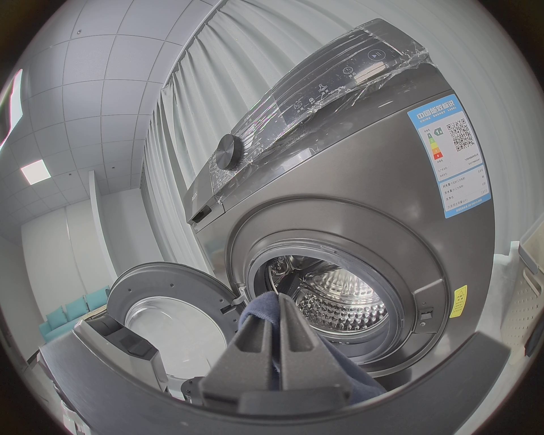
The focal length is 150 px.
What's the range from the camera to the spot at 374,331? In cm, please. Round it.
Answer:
Approximately 23 cm.
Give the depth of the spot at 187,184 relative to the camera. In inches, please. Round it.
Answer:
Roughly 49 in from the viewpoint.
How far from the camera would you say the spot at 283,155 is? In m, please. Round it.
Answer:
The camera is 0.18 m from the spot at 283,155.
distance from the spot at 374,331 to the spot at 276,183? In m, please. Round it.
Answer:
Close to 0.37 m.
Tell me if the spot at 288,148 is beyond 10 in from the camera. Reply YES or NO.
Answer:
NO
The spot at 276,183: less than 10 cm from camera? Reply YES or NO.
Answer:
NO
